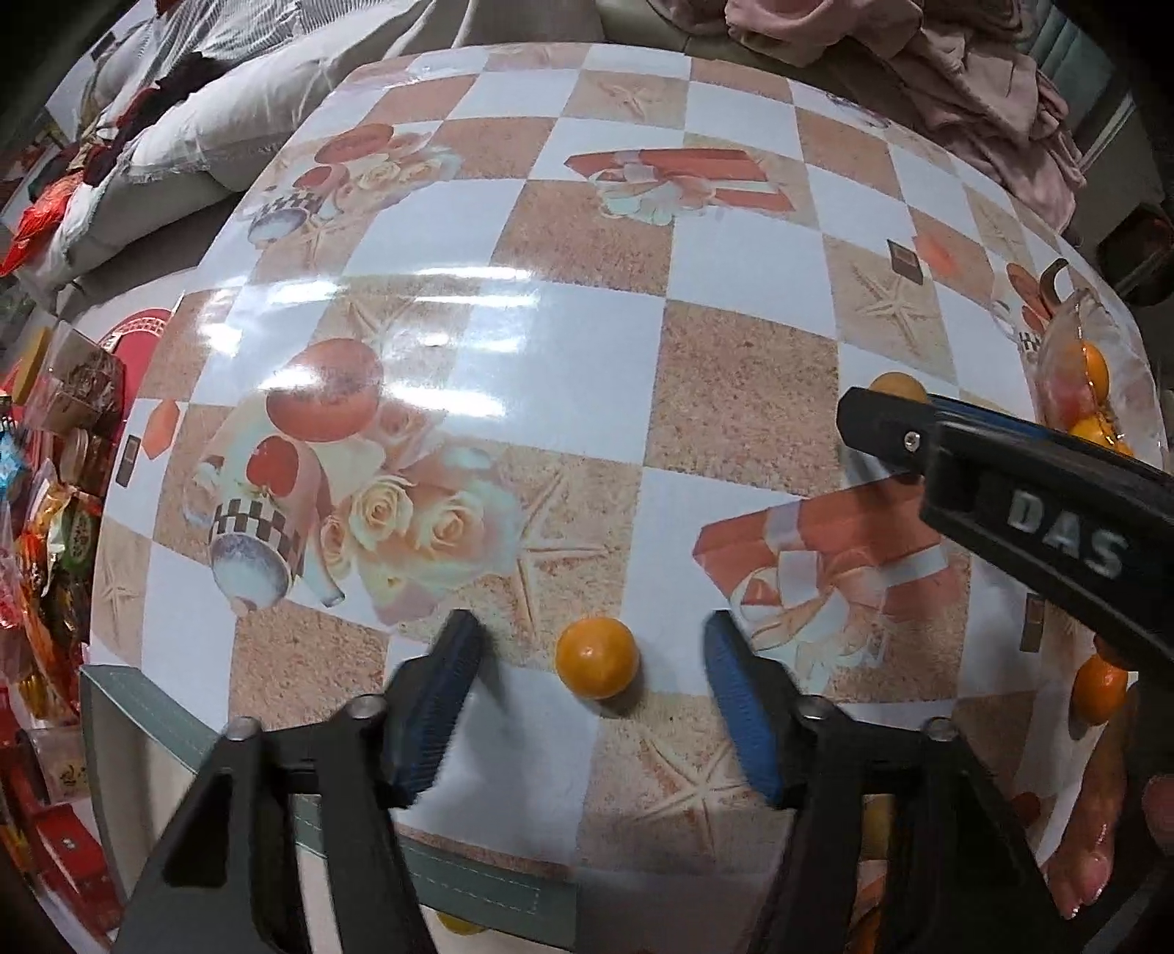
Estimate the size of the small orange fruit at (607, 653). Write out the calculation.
Actual span ≈ 2.1 cm
Endpoints: (558, 675), (635, 641)
Span in pixels = sqrt((635 - 558)^2 + (675 - 641)^2) = 84 px
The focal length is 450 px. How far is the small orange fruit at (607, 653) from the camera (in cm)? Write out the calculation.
Distance = focal length * actual span / span in pixels = 450 * 2.1 / 84 = 11.2 cm
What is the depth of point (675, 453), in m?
0.134
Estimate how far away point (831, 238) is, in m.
0.156
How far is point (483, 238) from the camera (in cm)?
15.3
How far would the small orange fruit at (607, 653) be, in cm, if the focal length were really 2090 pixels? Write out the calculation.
Distance = focal length * actual span / span in pixels = 2090 * 2.1 / 84 = 52.2 cm
